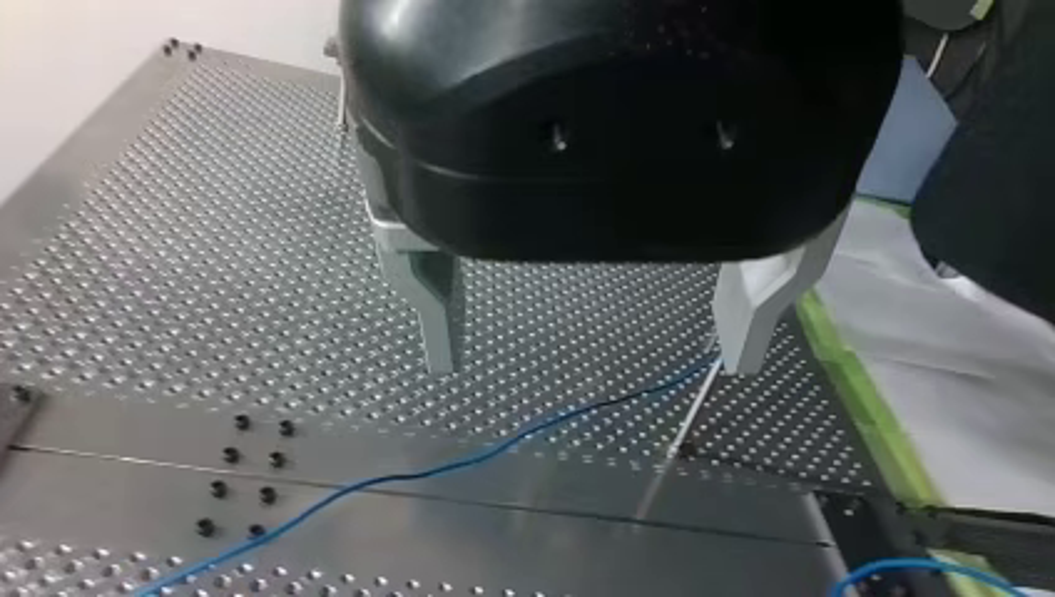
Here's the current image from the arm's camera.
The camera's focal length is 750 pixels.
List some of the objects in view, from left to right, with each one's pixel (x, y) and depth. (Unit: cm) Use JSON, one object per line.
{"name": "green tape", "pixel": [899, 463], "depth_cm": 68.3}
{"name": "blue cable", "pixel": [906, 563], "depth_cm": 58.2}

